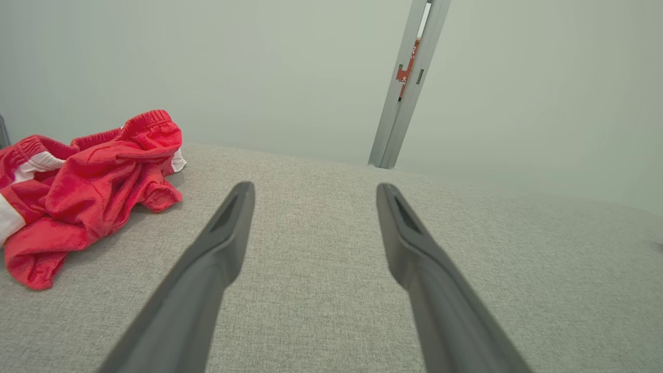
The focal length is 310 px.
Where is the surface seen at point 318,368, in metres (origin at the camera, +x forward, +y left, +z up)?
(0.206, 0.009, -0.122)

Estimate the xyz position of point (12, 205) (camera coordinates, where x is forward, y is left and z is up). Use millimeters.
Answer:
(204, 241, -15)

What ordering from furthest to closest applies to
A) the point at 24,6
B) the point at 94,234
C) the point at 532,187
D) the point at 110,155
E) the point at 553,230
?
the point at 532,187
the point at 24,6
the point at 553,230
the point at 110,155
the point at 94,234

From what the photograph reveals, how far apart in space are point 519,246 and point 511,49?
0.547 meters

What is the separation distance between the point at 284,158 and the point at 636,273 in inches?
18.48

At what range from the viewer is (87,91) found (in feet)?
2.234

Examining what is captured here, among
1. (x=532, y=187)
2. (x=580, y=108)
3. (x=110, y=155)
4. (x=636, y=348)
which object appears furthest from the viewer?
(x=532, y=187)

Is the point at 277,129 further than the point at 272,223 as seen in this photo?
Yes

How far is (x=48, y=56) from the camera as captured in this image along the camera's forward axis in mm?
633

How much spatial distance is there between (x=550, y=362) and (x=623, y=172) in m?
0.951

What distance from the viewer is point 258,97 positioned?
2.372 ft

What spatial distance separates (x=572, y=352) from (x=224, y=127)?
737 millimetres

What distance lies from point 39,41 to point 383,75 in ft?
2.644

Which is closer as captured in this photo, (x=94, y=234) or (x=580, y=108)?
(x=94, y=234)

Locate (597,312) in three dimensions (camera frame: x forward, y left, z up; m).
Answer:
(0.306, -0.254, -0.120)

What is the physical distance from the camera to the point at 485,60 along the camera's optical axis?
72.2cm

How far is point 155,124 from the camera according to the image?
32.8 cm

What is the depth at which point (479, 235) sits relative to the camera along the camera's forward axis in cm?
37.6

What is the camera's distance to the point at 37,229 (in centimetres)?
21.6

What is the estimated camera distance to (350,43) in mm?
680

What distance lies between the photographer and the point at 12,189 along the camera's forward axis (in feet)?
0.670

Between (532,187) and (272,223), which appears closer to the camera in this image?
(272,223)

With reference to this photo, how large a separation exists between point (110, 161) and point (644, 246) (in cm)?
67.7
